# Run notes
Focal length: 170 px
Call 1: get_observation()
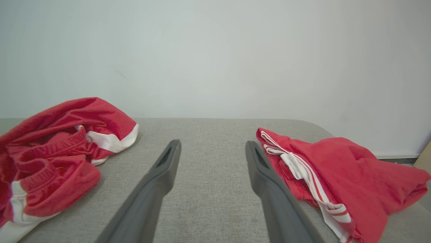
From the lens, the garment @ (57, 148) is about 21 centimeters away.
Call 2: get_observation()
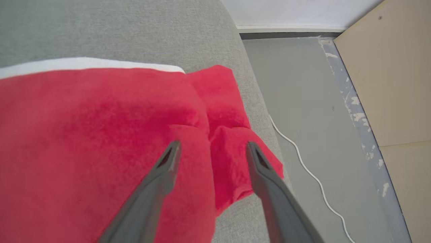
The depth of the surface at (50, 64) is 19 centimeters.
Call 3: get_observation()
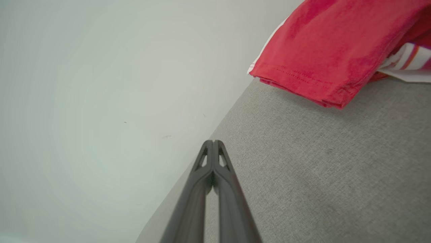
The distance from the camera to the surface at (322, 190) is 16 centimeters.
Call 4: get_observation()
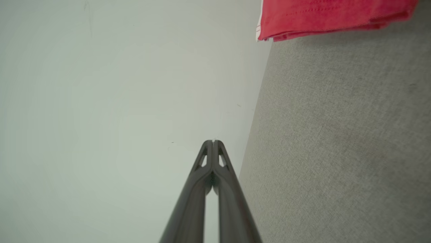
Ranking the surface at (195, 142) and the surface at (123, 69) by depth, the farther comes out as the surface at (195, 142).
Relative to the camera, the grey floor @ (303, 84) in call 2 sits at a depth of 77 centimeters.
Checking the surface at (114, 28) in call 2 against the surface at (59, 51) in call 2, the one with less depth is the surface at (59, 51) in call 2.
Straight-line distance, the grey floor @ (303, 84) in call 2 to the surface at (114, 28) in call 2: 77 centimeters.
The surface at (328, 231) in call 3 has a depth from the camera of 14 centimeters.
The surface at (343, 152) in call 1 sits 25 centimeters from the camera.
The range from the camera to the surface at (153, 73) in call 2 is 21 centimeters.
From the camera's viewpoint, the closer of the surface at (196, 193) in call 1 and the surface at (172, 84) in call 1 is the surface at (196, 193) in call 1.
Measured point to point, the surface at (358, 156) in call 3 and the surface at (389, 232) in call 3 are 6 centimeters apart.
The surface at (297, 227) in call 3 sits 16 centimeters from the camera.
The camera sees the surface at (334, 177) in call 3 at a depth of 15 centimeters.
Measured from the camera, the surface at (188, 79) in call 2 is 21 centimeters away.
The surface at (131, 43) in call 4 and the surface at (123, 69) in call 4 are 5 centimeters apart.
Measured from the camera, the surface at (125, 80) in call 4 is 32 centimeters away.
